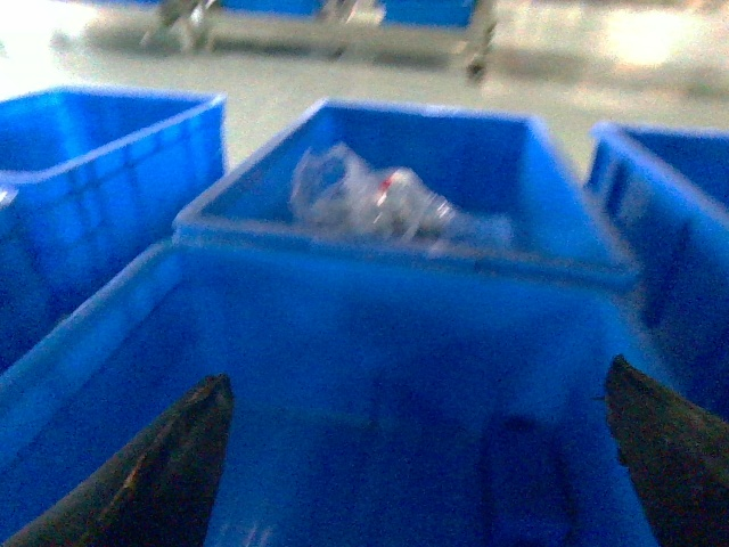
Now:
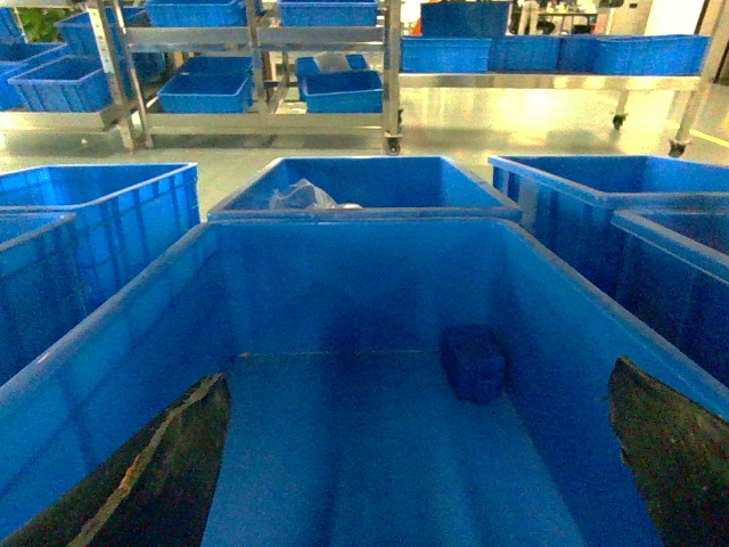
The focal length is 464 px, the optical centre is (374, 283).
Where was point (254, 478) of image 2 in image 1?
out of view
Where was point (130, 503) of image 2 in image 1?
on the gripper
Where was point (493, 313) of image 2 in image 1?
[565, 422]
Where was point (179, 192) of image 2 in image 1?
[195, 140]
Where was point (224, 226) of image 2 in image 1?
[193, 249]
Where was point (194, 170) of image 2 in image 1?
[220, 108]
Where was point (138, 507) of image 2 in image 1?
on the gripper
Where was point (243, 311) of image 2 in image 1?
[220, 354]
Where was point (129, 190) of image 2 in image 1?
[116, 148]
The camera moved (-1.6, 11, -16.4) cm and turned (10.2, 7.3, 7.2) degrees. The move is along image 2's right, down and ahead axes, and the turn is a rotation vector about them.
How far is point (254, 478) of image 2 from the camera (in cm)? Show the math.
In image 1: out of view, so can't triangulate
Depth by eye ≈ 36.6 cm
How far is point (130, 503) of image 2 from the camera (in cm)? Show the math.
In image 1: it moves with the camera, so can't triangulate
Depth by eye ≈ 6.7 cm
